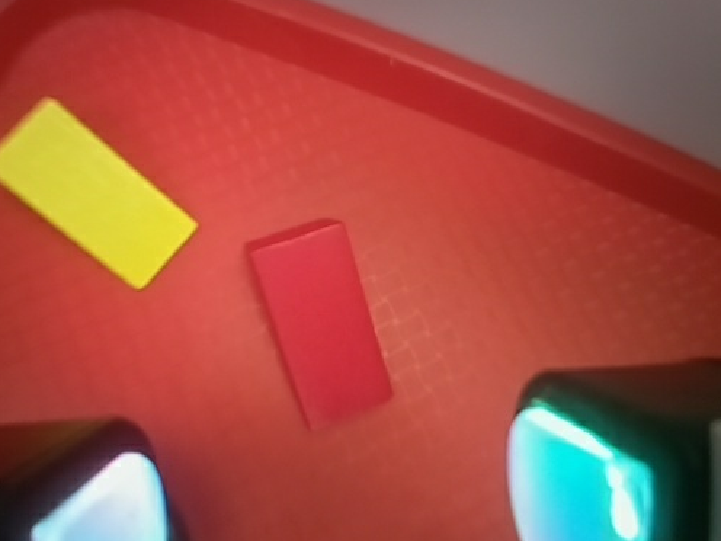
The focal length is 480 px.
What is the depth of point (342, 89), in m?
0.17
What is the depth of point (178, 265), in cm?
15.6
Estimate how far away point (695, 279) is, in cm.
17.3
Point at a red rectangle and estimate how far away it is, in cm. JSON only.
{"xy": [319, 322], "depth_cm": 14.3}
